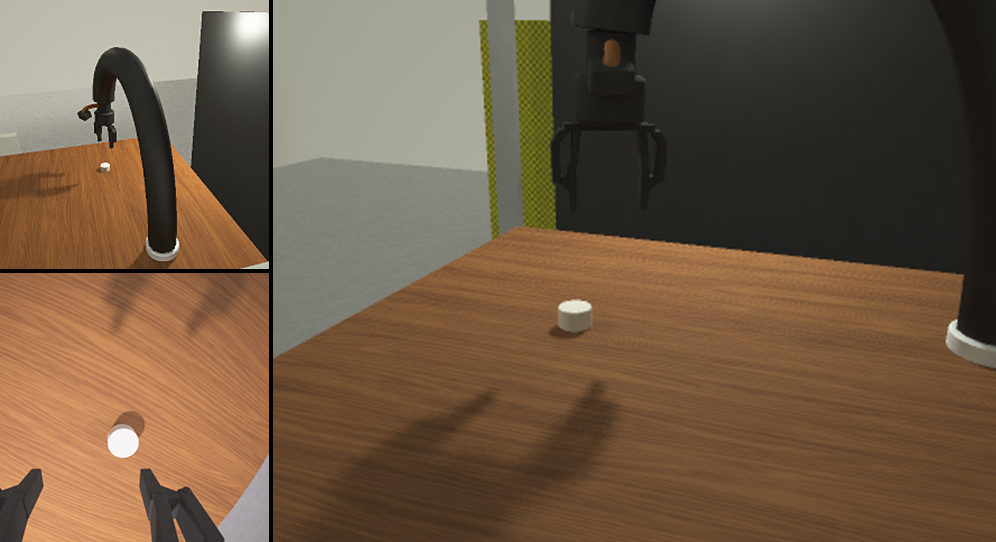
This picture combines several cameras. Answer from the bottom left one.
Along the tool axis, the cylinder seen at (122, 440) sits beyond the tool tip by 11.2 centimeters.
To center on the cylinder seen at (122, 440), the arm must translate right.
